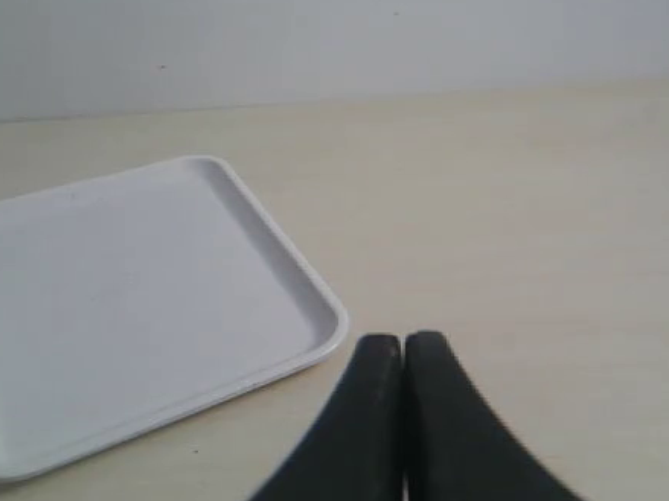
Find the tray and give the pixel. (119,302)
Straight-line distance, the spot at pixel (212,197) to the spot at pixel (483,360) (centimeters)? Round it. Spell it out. twenty-five centimetres
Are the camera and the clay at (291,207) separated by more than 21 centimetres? not in view
